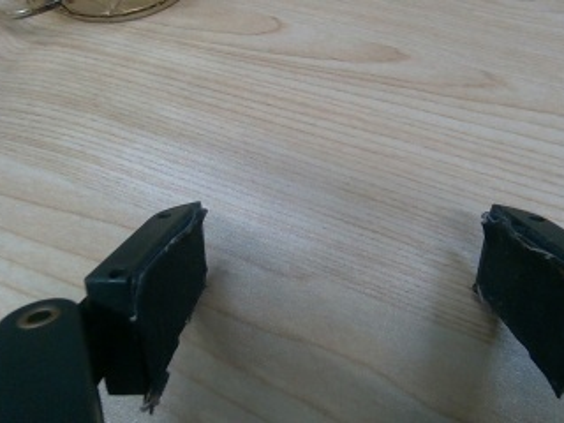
Prompt: what is distance of the spot at pixel (x=275, y=39) to the camera
Response: The depth is 15.1 centimetres.

Prompt: Compute the norm of the vector from the spot at pixel (x=363, y=307) to the spot at pixel (x=196, y=51).
Response: That's roughly 11.4 centimetres.

Prompt: Where along the depth axis is the spot at pixel (x=196, y=51), counting from the camera?
Response: The camera is 14.9 centimetres from the spot at pixel (x=196, y=51).

Prompt: From this vantage point, how far off is the spot at pixel (x=399, y=50)?
Response: Roughly 14.4 centimetres from the viewpoint.

